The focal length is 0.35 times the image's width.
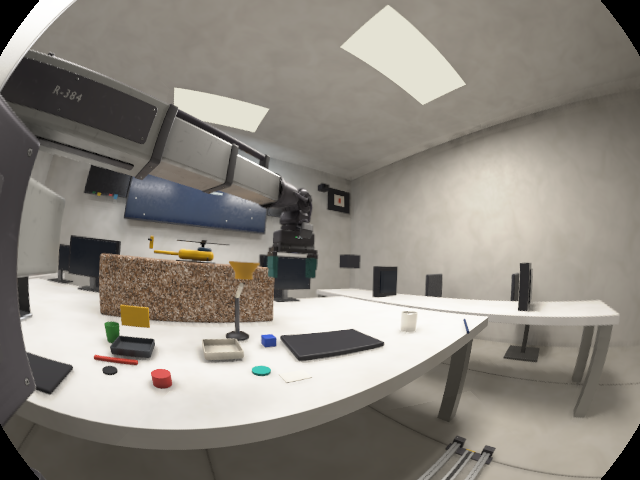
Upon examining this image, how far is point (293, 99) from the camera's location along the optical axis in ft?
8.316

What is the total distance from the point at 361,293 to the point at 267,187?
8.576 feet

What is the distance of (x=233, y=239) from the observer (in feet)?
12.273

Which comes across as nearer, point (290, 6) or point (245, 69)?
point (290, 6)

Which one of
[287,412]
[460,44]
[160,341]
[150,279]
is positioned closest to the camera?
[287,412]

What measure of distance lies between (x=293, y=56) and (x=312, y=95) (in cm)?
69.4

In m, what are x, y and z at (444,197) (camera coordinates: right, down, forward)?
(2.044, -0.698, 3.218)

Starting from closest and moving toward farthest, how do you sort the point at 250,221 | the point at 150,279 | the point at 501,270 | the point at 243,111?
the point at 150,279
the point at 501,270
the point at 243,111
the point at 250,221

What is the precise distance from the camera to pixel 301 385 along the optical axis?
490 mm

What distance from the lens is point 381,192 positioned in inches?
175.97

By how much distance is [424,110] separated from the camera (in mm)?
2500

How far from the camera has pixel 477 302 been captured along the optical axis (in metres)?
1.705

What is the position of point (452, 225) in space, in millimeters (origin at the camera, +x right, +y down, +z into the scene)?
(2084, -228, 3071)

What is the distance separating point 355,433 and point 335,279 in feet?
12.720

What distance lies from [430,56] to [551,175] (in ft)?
7.099

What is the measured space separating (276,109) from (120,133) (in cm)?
311.8

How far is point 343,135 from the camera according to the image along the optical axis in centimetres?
340.0

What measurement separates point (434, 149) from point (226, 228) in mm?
3893

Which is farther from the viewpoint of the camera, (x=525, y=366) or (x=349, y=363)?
(x=525, y=366)

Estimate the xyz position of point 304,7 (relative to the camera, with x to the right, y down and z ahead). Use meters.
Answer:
(-0.135, -2.023, 1.170)

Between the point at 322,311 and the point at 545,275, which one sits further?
the point at 545,275

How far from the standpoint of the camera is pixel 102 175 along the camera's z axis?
231.2cm

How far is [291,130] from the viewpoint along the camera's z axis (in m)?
3.293
